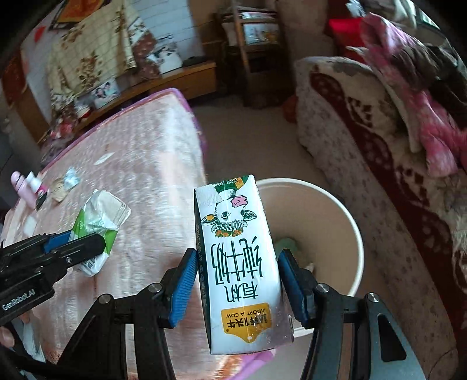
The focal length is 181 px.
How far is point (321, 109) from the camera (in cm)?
54.3
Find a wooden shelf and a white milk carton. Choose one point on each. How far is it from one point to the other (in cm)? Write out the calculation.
Wooden shelf: pixel (256, 53), depth ≈ 93.0 cm
White milk carton: pixel (236, 262), depth ≈ 9.6 cm
Offset across the image ≈ 114.5 cm
Depth offset = 93.0 - 9.6 = 83.4 cm
Total distance = √(offset across the image² + depth offset²) = √(114.5² + 83.4²) = 141.7 cm
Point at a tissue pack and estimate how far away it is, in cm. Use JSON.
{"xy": [98, 222], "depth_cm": 11.2}
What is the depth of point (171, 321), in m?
0.062
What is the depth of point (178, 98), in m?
0.560
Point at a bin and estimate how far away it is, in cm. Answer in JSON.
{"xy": [321, 222], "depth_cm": 32.7}
